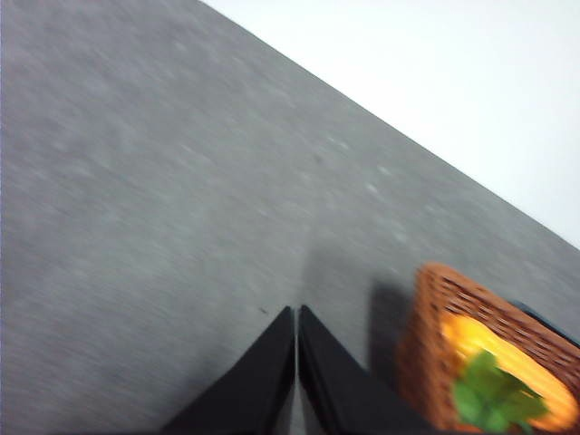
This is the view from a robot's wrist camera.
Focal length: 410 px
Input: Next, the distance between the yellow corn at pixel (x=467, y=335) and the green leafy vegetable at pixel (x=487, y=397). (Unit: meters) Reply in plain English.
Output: Close to 0.042 m.
